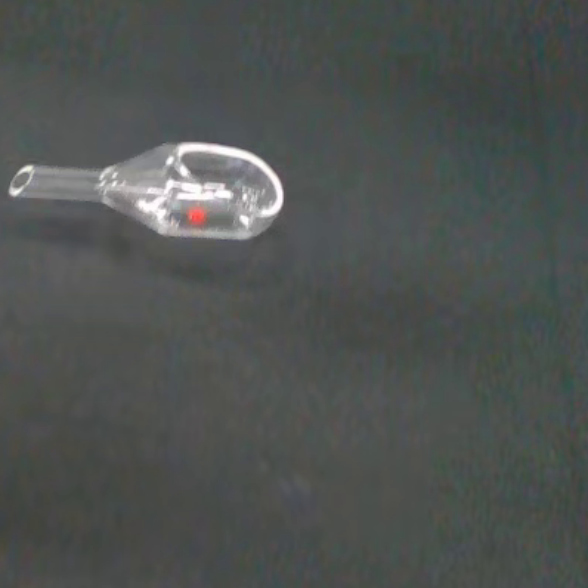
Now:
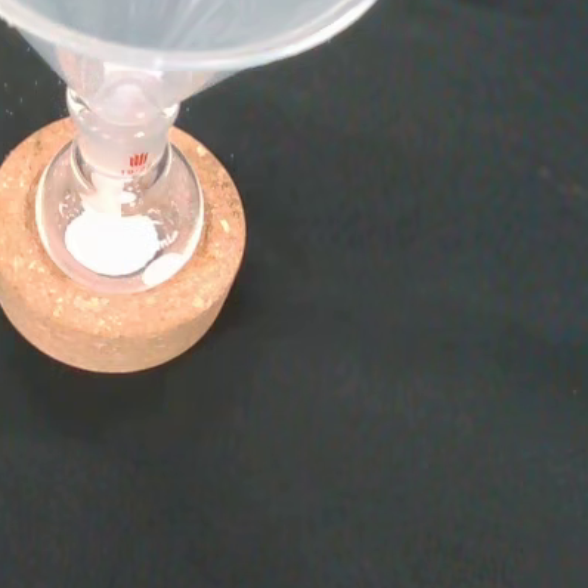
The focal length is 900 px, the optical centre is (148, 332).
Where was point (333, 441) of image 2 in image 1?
out of view
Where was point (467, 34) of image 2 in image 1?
[172, 321]
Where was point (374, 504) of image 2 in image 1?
out of view
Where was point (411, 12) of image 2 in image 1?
[114, 302]
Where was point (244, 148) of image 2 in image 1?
out of view
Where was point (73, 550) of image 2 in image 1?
out of view
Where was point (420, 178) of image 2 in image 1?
[112, 490]
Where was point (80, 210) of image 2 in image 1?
out of view
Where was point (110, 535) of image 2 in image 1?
out of view
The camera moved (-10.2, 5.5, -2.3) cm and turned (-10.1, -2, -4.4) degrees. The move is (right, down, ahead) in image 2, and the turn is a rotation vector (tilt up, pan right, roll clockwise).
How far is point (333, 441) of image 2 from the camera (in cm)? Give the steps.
Same point in image 1: out of view, so can't triangulate
Estimated depth ≈ 28.4 cm
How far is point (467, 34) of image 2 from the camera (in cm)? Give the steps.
Same point in image 1: (172, 321)
Lens distortion: small
Without the rotation = (172, 321) rotated by (10.1, 2, 4.4) degrees = (211, 163)
Shift in x = 211 - 467 = -256 px
Pixels from centre = 211 - 148 = 63 px
Depth = (focal length · move right - pixels from centre · move ahead) / shift = (900 · (-10.2) - 63 · (-2.3)) / (-256) = (-9180 - (-144.9)) / (-256) = -9035.1 / (-256) = 35.3 cm
